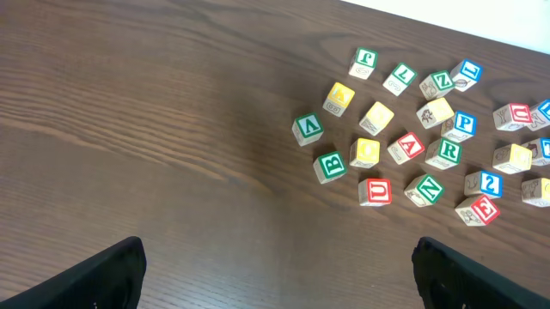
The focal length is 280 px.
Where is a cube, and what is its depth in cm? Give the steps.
Position in the image: (376, 118)
Edge pixels: (367, 130), (386, 107)
Span in the image = √((386 − 367)² + (130 − 107)²) = 30 px
Actual span ≈ 4.0 cm
Distance from the camera = focal length × actual span ÷ span in the image = 280 × 4.0 ÷ 30 = 37.3 cm
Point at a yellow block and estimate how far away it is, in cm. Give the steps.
Position in the image: (340, 94)
Edge pixels: (332, 89), (350, 100)
Span in the image = √((350 − 332)² + (100 − 89)²) = 21 px
Actual span ≈ 2.9 cm
Distance from the camera = focal length × actual span ÷ span in the image = 280 × 2.9 ÷ 21 = 38.7 cm
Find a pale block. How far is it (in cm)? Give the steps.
Position in the image: (436, 112)
Edge pixels: (428, 102), (440, 123)
Span in the image = √((440 − 428)² + (123 − 102)²) = 24 px
Actual span ≈ 3.4 cm
Distance from the camera = focal length × actual span ÷ span in the image = 280 × 3.4 ÷ 24 = 39.7 cm
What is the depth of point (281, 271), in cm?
33.6
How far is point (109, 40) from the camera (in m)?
0.412
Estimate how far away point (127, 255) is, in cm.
8.3
